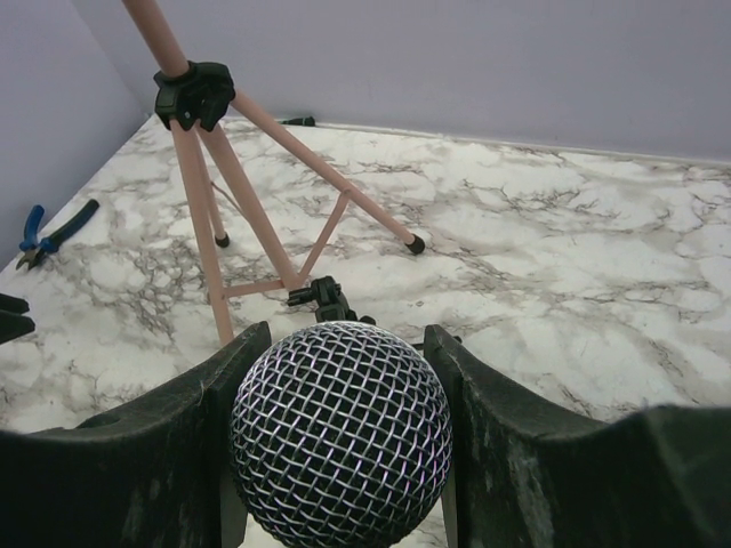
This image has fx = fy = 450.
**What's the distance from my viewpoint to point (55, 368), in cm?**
56.0 cm

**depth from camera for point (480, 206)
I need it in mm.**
588 mm

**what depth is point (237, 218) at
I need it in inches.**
26.0 in

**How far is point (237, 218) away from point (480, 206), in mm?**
348 mm

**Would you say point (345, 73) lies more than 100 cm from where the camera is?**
no

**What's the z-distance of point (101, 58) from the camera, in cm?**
81.4 cm

